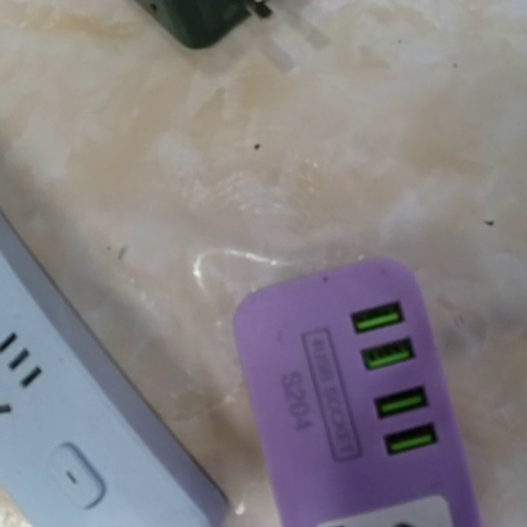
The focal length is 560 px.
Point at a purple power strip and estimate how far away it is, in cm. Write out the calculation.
Position in the image: (352, 406)
Opposite edges: (261, 434), (446, 387)
Span in the image = √((446 − 261)² + (434 − 387)²) = 191 px
Physical span ≈ 4.7 cm
Distance from the camera = focal length × physical span ÷ span in the image = 560 × 4.7 ÷ 191 = 13.8 cm
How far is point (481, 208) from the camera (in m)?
0.17
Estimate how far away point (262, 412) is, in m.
0.14
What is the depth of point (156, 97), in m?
0.19
